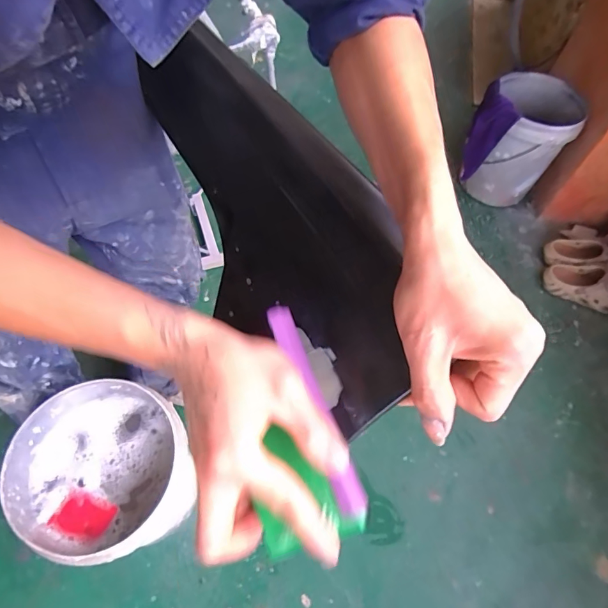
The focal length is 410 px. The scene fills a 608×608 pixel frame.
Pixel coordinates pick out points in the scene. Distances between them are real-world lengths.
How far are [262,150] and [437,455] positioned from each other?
932mm

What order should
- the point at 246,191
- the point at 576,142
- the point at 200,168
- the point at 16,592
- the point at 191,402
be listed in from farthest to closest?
the point at 576,142
the point at 16,592
the point at 200,168
the point at 246,191
the point at 191,402

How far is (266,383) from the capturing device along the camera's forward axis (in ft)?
0.82

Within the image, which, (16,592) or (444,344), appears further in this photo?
(16,592)

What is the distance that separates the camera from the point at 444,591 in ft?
2.98

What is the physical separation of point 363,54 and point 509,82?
123.4 centimetres

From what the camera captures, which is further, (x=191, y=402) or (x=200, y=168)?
(x=200, y=168)

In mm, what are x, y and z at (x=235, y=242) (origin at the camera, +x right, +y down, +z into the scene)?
(-64, -57, 382)

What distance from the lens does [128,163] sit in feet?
1.73

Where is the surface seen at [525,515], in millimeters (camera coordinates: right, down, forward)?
(526, 500, 971)

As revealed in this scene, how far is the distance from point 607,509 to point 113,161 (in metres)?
1.26

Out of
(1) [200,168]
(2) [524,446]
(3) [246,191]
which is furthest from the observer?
(2) [524,446]

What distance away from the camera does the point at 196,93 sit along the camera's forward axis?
419 millimetres

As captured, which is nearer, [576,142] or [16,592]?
[16,592]

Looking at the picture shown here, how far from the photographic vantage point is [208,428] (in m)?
0.24

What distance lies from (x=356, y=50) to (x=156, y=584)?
1025 millimetres

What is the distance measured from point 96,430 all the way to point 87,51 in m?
0.65

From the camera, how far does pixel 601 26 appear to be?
49.10 inches

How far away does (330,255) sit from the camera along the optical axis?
0.31 meters

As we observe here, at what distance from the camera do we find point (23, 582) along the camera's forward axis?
2.787 ft

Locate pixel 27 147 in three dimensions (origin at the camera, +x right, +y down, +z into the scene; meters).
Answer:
(-0.309, -0.175, 0.459)

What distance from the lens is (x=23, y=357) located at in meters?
0.63

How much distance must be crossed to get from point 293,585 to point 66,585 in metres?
0.47
